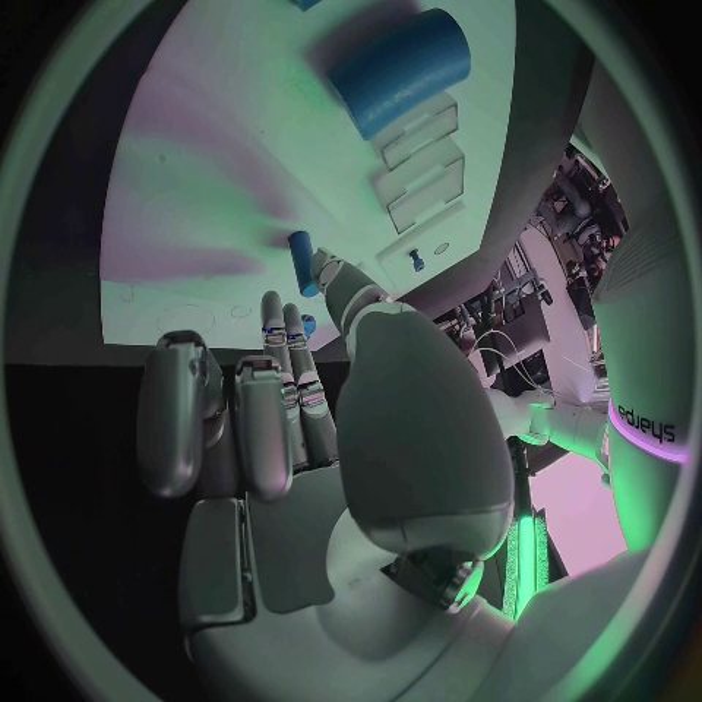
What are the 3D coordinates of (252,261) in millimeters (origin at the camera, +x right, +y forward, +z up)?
(-78, 148, 60)

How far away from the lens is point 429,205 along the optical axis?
14.0 centimetres

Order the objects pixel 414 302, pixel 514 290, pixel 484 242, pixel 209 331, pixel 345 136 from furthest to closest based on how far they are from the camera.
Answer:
pixel 514 290
pixel 414 302
pixel 484 242
pixel 209 331
pixel 345 136

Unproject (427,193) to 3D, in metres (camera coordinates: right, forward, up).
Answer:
(0.064, 0.127, 0.098)

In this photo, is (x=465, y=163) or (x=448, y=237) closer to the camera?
(x=465, y=163)

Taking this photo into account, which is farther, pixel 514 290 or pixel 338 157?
pixel 514 290

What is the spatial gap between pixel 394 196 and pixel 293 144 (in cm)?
7.3

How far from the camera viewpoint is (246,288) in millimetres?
175

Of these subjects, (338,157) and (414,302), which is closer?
(338,157)

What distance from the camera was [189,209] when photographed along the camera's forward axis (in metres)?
0.085

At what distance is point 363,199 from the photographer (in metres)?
0.137

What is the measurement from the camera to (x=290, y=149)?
86 millimetres

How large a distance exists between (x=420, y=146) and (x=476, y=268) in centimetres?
38.7

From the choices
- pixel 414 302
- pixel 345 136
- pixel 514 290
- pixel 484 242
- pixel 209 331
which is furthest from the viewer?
pixel 514 290

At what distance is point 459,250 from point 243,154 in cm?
30.9

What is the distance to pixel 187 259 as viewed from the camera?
112 millimetres

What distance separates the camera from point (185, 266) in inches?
4.55

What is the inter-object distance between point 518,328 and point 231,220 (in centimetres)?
174.2

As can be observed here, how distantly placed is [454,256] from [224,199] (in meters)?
0.316

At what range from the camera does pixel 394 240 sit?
19.8 cm

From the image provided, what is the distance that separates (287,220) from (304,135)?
5.4cm

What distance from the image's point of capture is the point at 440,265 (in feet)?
0.949

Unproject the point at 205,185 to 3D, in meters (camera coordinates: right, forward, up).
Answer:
(-0.079, 0.079, 0.075)
